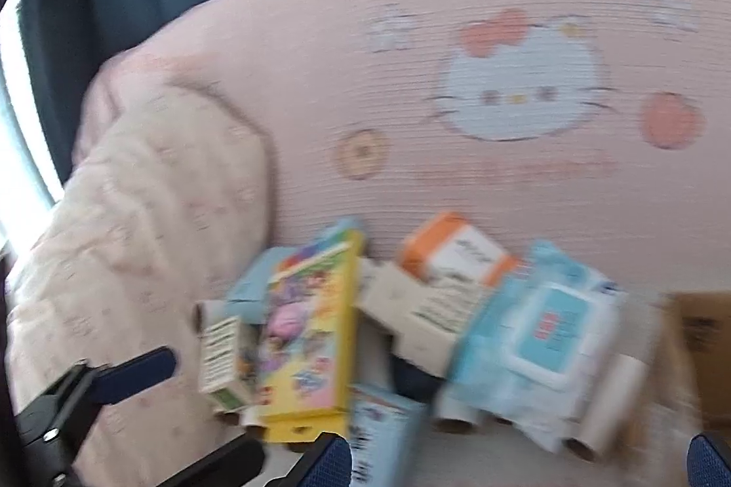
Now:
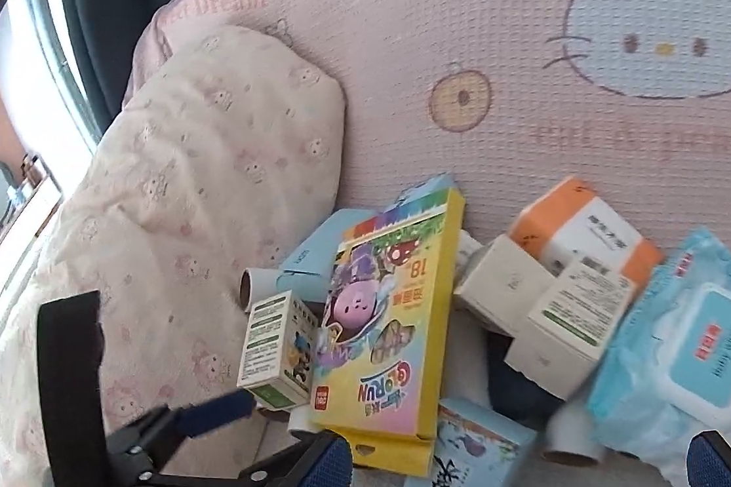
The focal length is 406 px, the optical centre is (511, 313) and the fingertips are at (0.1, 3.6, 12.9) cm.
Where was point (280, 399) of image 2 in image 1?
[235, 400]
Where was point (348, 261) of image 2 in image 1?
[279, 290]
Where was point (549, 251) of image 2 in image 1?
[424, 270]
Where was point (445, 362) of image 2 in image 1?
[355, 356]
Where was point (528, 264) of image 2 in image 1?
[406, 281]
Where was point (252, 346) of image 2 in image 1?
[210, 360]
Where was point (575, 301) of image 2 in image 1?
[441, 305]
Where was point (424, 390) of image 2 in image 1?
[338, 375]
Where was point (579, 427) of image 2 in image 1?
[456, 397]
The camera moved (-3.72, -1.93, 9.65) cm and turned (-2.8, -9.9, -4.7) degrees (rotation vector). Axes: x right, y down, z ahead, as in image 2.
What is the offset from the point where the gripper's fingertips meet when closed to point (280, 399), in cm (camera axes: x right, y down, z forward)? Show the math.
Same point in image 1: (235, 400)
Lens distortion: too large to triangulate
Estimated depth ≈ 27.5 cm
Right of the camera ≈ -18.0 cm
Down from the camera ≈ 6.7 cm
From the fingertips = (right, down, depth) − fingertips = (-18.0, 6.7, 27.5) − (0.1, 3.6, 12.9) = (-18.1, 3.1, 14.6) cm
Between the fingers? no
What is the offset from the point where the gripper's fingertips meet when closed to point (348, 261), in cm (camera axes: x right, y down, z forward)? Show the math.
Same point in image 1: (279, 290)
Lens distortion: too large to triangulate
Estimated depth ≈ 31.2 cm
Right of the camera ≈ -13.4 cm
Down from the camera ≈ -4.2 cm
From the fingertips = (right, down, depth) − fingertips = (-13.4, -4.2, 31.2) − (0.1, 3.6, 12.9) = (-13.5, -7.8, 18.3) cm
Between the fingers? no
